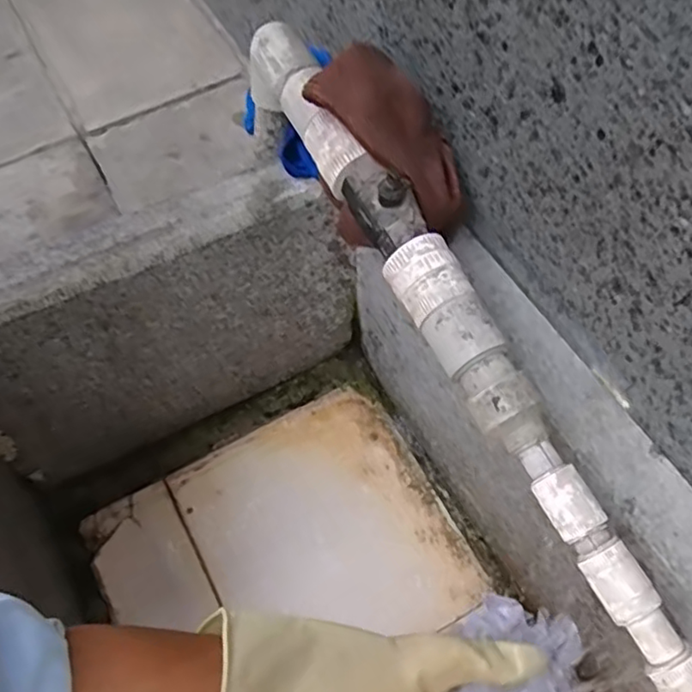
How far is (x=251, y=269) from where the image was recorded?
57.9cm

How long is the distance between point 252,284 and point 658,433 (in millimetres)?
371

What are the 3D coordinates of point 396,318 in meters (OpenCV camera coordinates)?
(0.049, -0.026, 0.612)

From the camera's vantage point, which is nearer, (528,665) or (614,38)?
(614,38)

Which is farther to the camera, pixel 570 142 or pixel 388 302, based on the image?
pixel 388 302

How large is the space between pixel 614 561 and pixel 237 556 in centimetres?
45.3

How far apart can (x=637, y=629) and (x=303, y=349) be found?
1.599ft

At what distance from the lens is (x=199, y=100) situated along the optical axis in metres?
0.834

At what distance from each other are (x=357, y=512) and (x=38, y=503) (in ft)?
1.128

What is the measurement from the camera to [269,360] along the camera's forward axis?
2.332 ft

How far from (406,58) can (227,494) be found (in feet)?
1.563

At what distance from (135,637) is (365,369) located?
18.90 inches

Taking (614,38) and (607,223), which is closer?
(614,38)

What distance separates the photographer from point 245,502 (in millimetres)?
695

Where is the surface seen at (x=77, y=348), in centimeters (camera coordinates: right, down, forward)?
(-23.3, 0.3, 54.7)

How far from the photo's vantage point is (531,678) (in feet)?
1.393

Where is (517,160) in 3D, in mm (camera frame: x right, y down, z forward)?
(115, -123, 425)

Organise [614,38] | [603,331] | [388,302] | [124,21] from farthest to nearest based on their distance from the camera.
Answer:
[124,21], [388,302], [603,331], [614,38]

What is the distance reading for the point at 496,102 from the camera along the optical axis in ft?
1.369

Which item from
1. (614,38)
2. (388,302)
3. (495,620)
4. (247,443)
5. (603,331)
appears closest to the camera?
(614,38)

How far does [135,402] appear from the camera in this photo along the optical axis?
643 mm

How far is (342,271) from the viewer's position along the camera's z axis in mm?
651

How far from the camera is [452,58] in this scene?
0.446 meters
